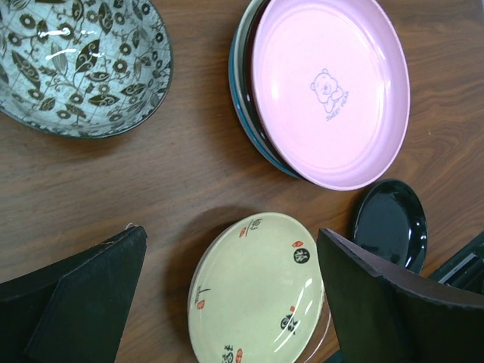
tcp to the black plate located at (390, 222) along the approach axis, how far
about 14.2 cm
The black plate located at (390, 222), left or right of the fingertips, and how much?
right: 20.3 cm
